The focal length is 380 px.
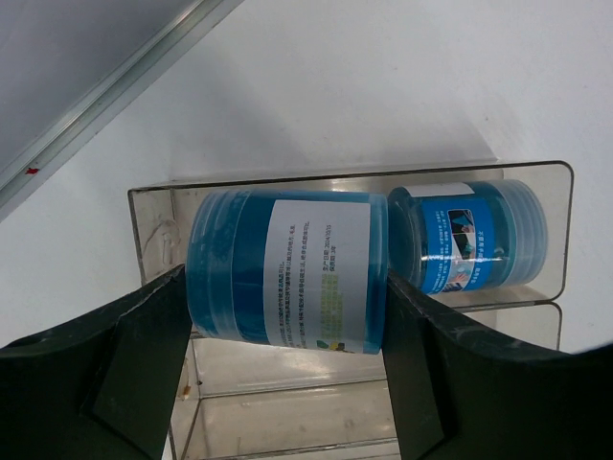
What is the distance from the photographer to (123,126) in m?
0.234

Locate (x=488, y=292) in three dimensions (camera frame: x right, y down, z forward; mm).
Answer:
(109, 34, 217)

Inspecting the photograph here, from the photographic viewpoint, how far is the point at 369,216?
12.5 centimetres

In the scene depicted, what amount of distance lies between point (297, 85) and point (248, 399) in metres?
0.222

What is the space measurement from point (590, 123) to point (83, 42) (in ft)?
1.052

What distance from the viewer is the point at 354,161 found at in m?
0.246

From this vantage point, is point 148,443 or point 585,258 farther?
point 585,258

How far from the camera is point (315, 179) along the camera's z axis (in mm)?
246

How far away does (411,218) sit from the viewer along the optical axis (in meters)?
0.196

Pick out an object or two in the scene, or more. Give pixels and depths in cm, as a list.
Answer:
- blue jar [287, 278]: 11.7 cm

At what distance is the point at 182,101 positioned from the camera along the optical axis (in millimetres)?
232

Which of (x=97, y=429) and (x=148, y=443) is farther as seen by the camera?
(x=148, y=443)

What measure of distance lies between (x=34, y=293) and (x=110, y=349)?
219 millimetres

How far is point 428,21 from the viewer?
23.1cm

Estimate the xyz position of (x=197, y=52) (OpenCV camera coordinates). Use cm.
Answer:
(-6.2, -11.1, 22.8)

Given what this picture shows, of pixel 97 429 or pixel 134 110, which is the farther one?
pixel 134 110

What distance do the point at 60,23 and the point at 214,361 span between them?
0.222m

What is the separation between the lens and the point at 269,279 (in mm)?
118
